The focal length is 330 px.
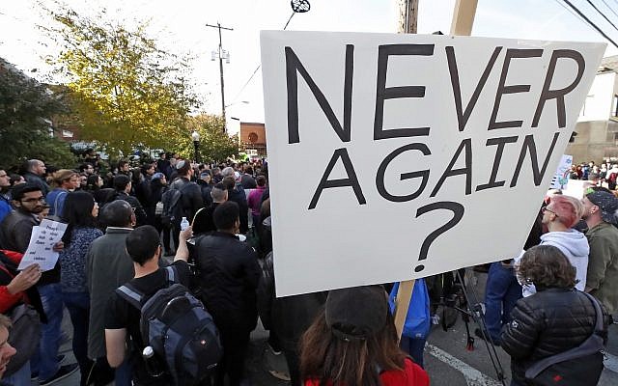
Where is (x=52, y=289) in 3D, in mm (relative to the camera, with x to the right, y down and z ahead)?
(-2264, 857, 2936)

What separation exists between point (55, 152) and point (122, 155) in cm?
458

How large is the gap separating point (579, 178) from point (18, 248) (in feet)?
79.3

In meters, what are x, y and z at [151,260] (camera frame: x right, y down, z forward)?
(-0.95, 0.40, 1.99)

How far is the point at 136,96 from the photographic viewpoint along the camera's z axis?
12.7 m

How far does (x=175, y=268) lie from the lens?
2.16 metres

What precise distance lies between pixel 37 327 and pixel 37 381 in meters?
1.38

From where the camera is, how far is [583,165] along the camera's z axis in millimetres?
22297

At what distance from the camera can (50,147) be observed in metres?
8.65

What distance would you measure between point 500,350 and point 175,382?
3.32 m

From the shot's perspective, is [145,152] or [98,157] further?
[145,152]

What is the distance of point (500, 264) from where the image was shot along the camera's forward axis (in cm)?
321

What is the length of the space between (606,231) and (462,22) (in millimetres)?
3008

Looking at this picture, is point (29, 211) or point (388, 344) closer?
point (388, 344)

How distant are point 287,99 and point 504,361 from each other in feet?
12.0

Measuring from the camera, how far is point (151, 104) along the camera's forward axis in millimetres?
12859

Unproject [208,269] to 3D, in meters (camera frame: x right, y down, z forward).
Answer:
(-0.78, 0.59, 2.57)

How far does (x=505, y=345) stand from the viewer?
206 centimetres

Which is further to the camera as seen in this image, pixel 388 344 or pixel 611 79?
pixel 611 79

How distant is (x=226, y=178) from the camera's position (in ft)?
19.0

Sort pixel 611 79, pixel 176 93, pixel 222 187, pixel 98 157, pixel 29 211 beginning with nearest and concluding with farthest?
pixel 29 211
pixel 222 187
pixel 98 157
pixel 176 93
pixel 611 79

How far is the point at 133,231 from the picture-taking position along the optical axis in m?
2.03

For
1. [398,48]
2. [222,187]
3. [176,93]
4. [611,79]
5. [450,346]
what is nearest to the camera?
[398,48]
